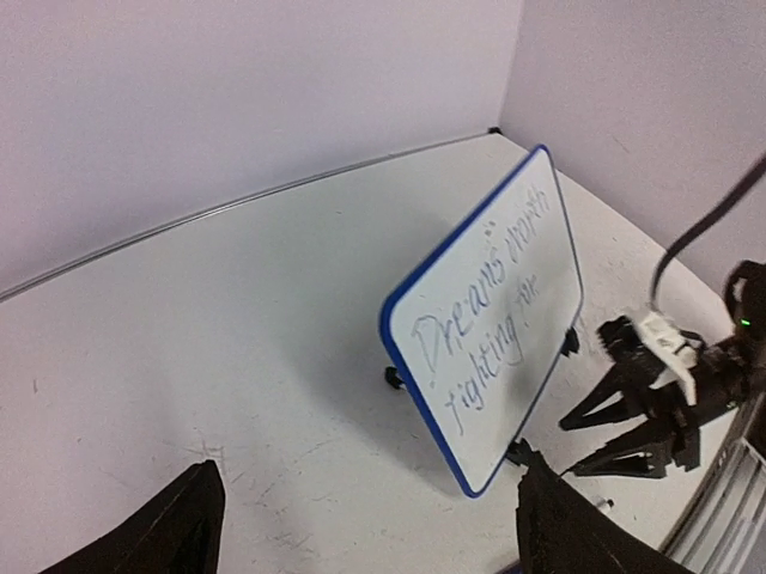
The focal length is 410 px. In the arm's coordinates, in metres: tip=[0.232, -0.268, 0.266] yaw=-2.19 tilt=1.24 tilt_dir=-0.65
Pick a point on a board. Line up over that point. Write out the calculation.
Board: pixel (407, 371)
Where the gripper would land: (346, 569)
Offset right in the picture ≈ 0.028 m
Offset up in the picture ≈ 0.101 m
Picture right, in the arm's axes = (cos(yaw), sin(yaw)) = (cos(-2.19), sin(-2.19)) = (-0.580, -0.814)
Picture up, in the arm's axes = (-sin(yaw), cos(yaw)) = (0.814, -0.580)
Move = offset right * picture right + offset up * picture up = 0.028 * (-0.580, -0.814) + 0.101 * (0.814, -0.580) = (0.066, -0.081) m
Goal = tip + move = (0.232, -0.268) + (0.066, -0.081) = (0.298, -0.349) m
Length of the move = sqrt(0.066^2 + (-0.081)^2) = 0.104 m
Lined up before the move (within 0.02 m)? 0.104 >= 0.02, so no
